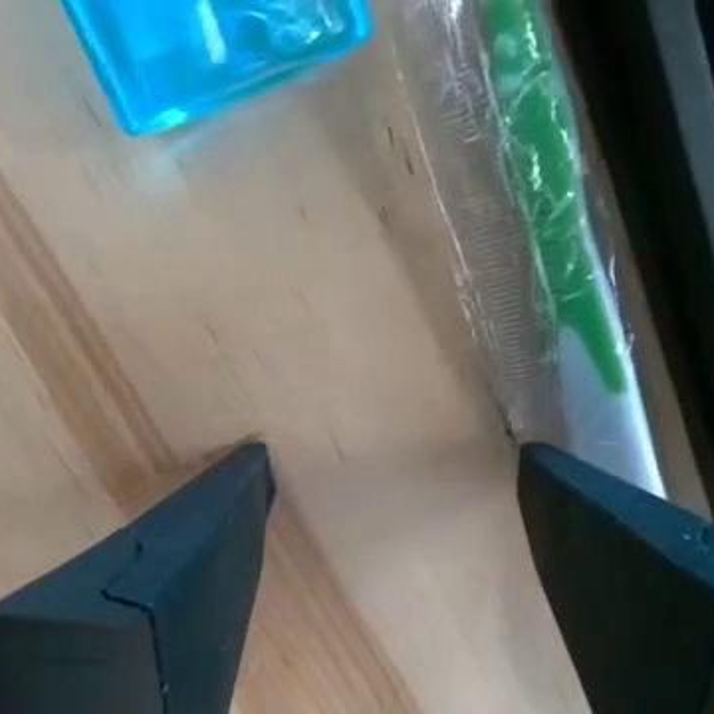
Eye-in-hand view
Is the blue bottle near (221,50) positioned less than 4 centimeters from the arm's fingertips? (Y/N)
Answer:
N.
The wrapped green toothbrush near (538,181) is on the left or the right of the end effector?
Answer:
Right.
